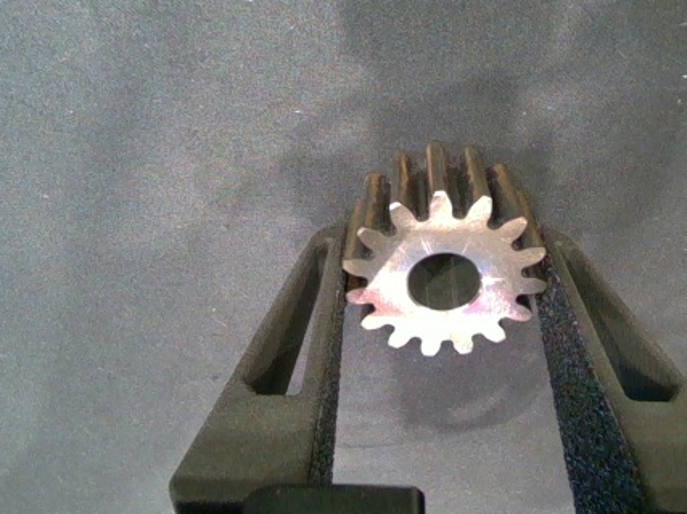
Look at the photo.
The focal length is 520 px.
Input: In this picture, how far from the camera is the spot at 18,130?
[A] 2.8 inches
[B] 4.8 inches
Output: B
Input: What's the distance to the spot at 356,77 from the camera position?
[A] 2.2 inches
[B] 8.2 inches
[C] 4.2 inches
Output: C
Input: Looking at this photo, is the spot at 526,492 farther from the camera than the smaller gear near 441,273?
[A] No
[B] Yes
Output: B
Input: Please tell me the depth of the spot at 206,40 as seen from the camera.
[A] 4.2 inches
[B] 9.0 inches
Output: A
Input: Is the spot at 549,36 less than 5.2 inches away from where the picture was taken?
[A] Yes
[B] No
Output: A
Input: What distance separates the spot at 320,448 from the camera?
[A] 4.2 inches
[B] 2.0 inches
[C] 2.9 inches
Output: C
Input: So how far away from us is the spot at 489,501 in this picture?
[A] 7.5 inches
[B] 13.2 inches
Output: A
